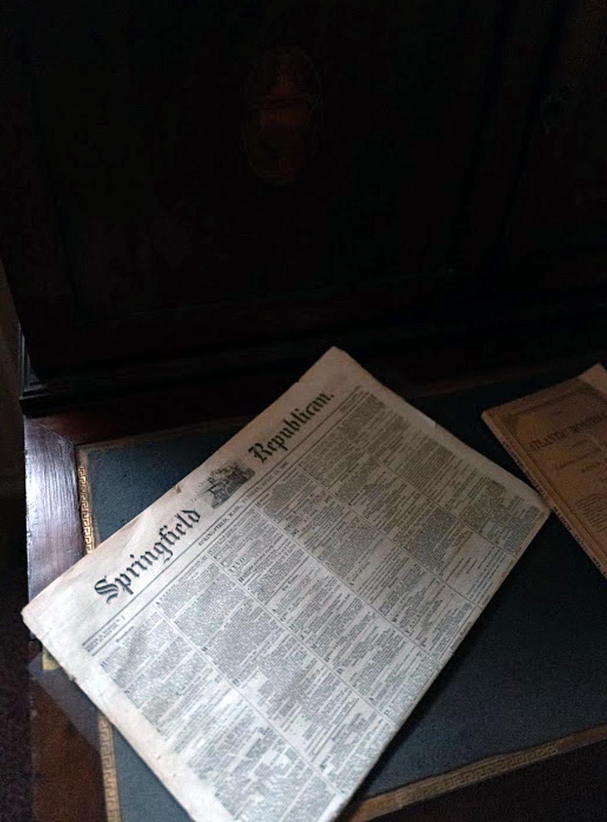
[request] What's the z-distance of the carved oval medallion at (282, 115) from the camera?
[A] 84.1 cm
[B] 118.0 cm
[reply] [B]
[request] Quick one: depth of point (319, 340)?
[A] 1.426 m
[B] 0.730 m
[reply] [A]
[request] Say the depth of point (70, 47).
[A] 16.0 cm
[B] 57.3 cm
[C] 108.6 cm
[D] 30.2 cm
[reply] [C]
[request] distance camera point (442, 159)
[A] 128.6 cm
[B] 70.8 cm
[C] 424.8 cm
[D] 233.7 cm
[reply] [A]
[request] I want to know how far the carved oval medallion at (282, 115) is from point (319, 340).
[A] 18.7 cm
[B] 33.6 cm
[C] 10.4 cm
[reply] [B]
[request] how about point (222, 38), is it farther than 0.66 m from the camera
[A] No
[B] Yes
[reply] [B]
